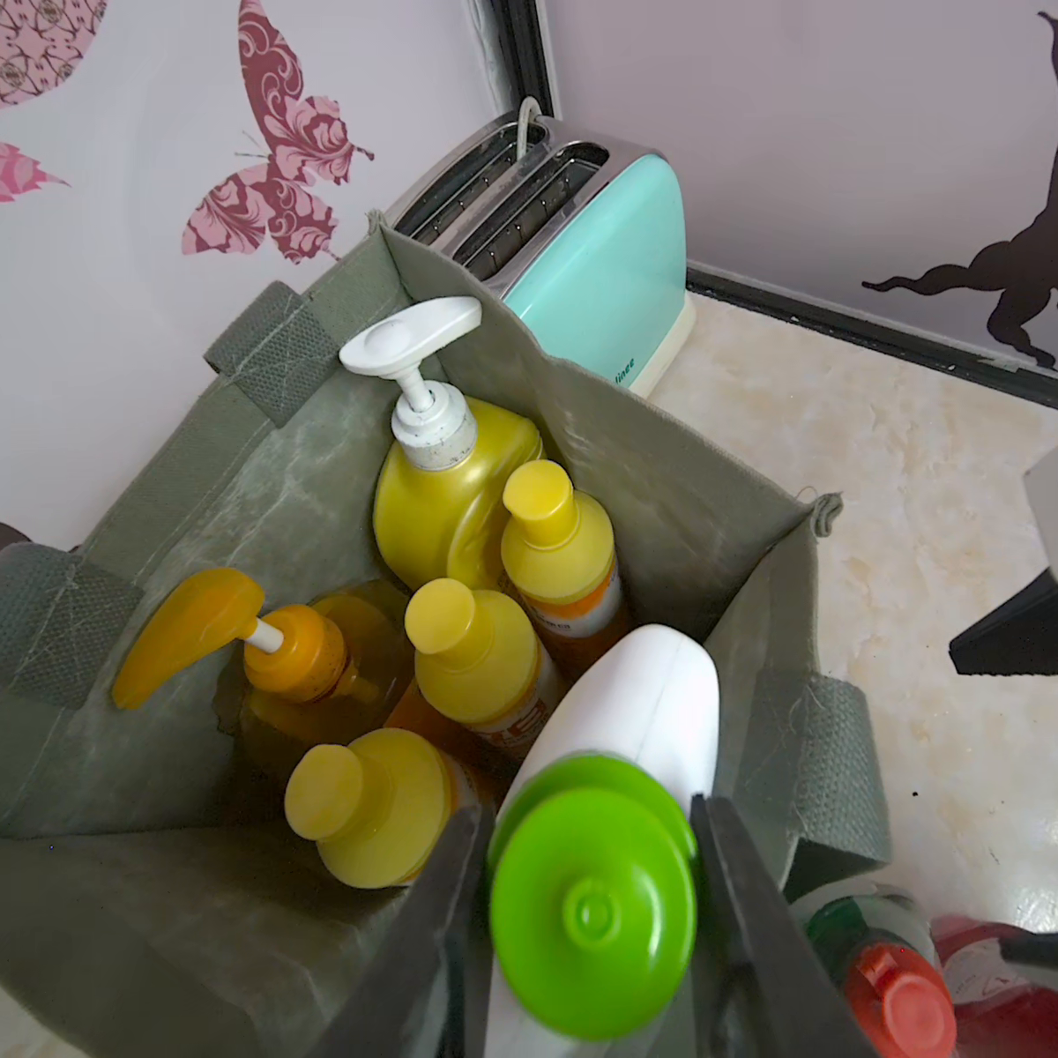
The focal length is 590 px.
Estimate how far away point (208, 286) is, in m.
0.462
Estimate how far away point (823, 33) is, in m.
0.471
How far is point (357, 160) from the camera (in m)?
0.534
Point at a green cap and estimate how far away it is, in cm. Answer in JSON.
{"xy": [595, 901], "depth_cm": 6.6}
